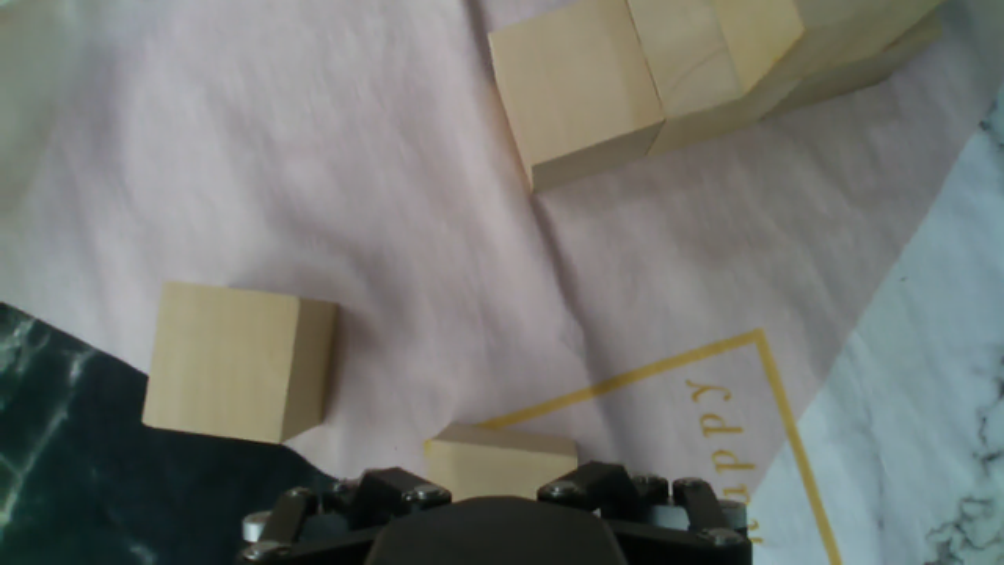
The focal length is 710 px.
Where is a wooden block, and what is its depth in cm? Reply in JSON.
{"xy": [242, 347], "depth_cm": 29.3}
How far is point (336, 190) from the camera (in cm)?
35.6
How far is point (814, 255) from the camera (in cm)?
34.1
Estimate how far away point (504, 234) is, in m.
0.35
